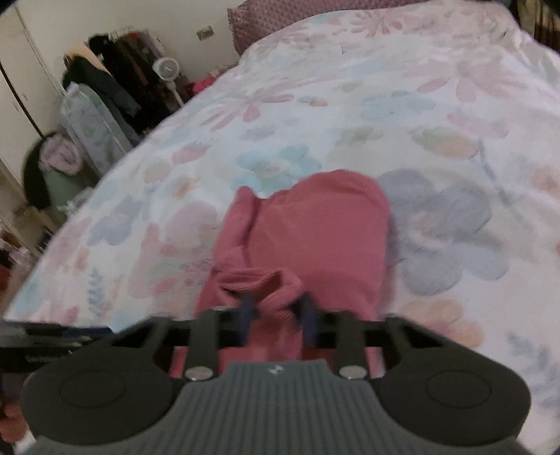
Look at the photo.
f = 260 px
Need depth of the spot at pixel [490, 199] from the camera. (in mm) 221 mm
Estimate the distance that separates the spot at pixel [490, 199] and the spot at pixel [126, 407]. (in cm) 33.8 cm
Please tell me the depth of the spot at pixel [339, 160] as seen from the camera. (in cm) 36.9 cm
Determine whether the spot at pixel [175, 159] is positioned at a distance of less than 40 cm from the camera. no
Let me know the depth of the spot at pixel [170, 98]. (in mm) 2041 mm
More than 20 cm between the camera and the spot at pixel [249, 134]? yes
